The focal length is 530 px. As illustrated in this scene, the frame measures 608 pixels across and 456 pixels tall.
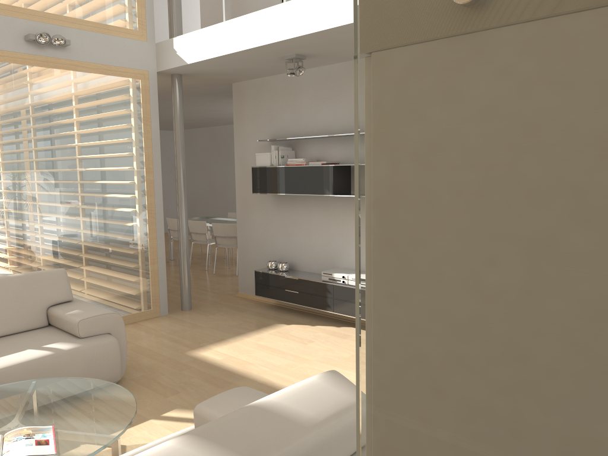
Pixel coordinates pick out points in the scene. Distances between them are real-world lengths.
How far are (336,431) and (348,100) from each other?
413 cm

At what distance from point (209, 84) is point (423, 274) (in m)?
6.61

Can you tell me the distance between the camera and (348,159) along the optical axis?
5.45 metres

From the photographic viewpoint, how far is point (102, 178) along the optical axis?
5.35m

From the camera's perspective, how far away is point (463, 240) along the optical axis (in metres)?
0.34

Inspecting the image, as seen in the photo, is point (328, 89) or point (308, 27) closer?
point (308, 27)

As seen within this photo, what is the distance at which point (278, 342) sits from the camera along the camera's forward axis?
4960 millimetres

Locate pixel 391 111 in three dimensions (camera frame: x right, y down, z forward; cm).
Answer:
(6, -8, 36)

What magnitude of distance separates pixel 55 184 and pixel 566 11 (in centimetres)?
536

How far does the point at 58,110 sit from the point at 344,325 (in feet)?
11.5

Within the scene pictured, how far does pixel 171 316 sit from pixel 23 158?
2250 mm

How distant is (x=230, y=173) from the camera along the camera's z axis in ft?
41.4

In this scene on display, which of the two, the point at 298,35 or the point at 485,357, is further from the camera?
the point at 298,35

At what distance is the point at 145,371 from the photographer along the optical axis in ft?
14.1

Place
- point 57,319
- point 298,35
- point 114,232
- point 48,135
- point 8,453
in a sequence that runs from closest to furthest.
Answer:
point 8,453, point 57,319, point 298,35, point 48,135, point 114,232

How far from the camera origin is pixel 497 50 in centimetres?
31

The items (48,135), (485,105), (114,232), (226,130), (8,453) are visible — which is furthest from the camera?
(226,130)

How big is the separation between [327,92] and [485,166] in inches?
213

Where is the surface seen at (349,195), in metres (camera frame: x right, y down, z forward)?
(0.44, -0.31, 5.11)

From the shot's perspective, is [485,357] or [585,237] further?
[485,357]

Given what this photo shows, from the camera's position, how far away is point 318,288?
5496 millimetres

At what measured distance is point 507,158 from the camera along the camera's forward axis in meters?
0.31

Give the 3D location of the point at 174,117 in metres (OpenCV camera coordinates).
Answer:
(-1.45, -1.23, 5.90)
